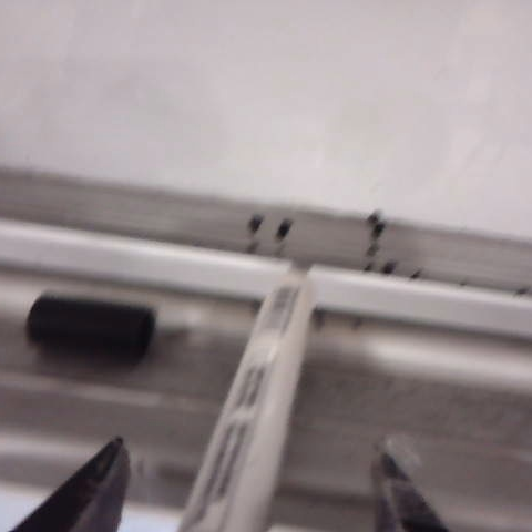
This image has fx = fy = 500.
### Does the marker or the whiteboard tray sit farther from the camera?
a. the marker
b. the whiteboard tray
b.

### the small black cap, width
1.7 centimetres

### Guess how far the small black cap is from the lens.
a. 27.3 centimetres
b. 14.4 centimetres
c. 51.8 centimetres
b.

